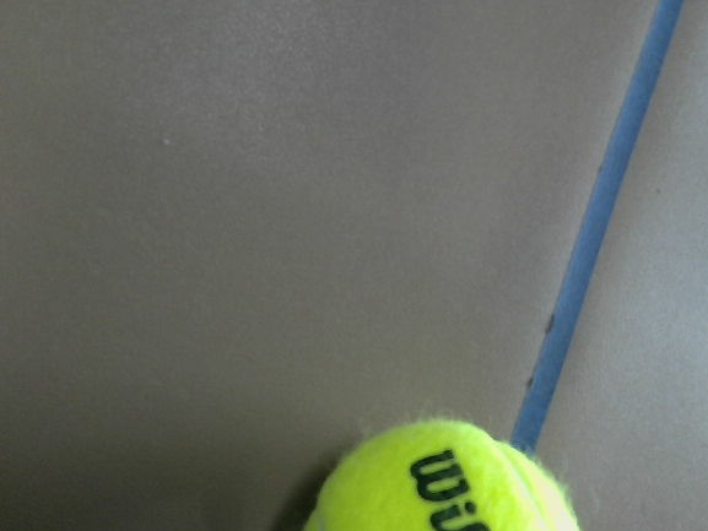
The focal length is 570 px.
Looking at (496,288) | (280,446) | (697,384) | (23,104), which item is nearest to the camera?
(23,104)

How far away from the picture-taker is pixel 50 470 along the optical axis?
14.4 cm

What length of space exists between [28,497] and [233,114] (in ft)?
0.37

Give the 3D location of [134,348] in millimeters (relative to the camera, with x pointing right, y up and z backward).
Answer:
(-58, -22, -150)

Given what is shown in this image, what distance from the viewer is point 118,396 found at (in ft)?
0.49

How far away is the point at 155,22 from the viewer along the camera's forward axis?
0.15 m

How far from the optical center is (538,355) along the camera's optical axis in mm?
188

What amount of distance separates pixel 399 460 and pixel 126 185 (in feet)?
0.32

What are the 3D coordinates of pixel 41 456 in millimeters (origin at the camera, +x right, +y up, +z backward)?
(-79, -48, -144)

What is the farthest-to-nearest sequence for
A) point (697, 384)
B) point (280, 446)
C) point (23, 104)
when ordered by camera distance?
point (697, 384)
point (280, 446)
point (23, 104)

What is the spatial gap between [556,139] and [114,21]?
0.451ft

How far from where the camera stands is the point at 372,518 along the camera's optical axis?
0.12 meters

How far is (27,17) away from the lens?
140mm

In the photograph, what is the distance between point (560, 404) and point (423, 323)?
0.06 m

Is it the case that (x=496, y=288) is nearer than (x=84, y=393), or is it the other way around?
(x=84, y=393)

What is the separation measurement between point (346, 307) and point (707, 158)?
0.15 m

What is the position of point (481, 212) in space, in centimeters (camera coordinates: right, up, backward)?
(4.1, 1.7, -18.0)

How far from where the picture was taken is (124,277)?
5.85 inches

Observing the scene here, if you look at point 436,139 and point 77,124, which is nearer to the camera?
point 77,124

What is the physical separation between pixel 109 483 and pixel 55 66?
4.25 inches

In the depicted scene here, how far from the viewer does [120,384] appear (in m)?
0.15

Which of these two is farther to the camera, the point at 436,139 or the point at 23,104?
the point at 436,139

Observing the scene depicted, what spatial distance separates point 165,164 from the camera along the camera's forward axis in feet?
0.49
